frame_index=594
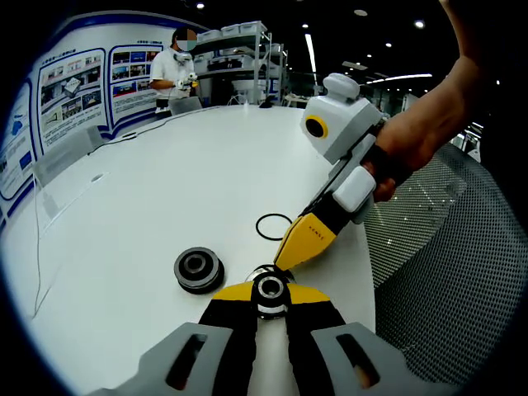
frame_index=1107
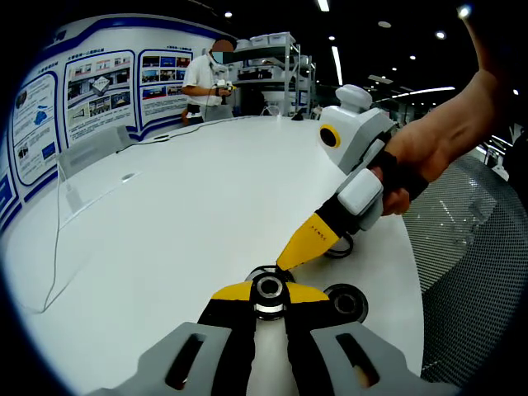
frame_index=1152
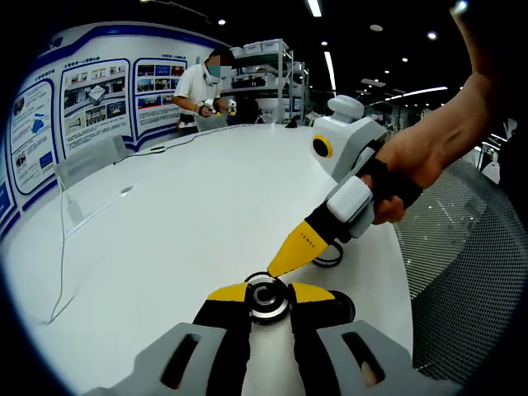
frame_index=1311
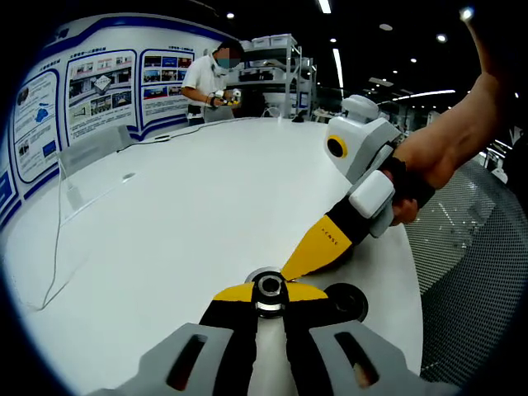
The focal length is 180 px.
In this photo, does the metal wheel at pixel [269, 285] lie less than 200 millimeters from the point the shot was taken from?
yes
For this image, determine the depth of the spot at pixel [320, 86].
4531 millimeters
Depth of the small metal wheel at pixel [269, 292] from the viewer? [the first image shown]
127 millimeters
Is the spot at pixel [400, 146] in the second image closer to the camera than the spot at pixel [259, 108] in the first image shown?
yes
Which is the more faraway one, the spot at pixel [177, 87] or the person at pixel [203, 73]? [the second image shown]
the spot at pixel [177, 87]
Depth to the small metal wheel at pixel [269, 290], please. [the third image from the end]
124 millimeters
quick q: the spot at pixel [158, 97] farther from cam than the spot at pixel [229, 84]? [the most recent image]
no
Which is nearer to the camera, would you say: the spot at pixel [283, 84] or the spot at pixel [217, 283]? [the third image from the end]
the spot at pixel [217, 283]
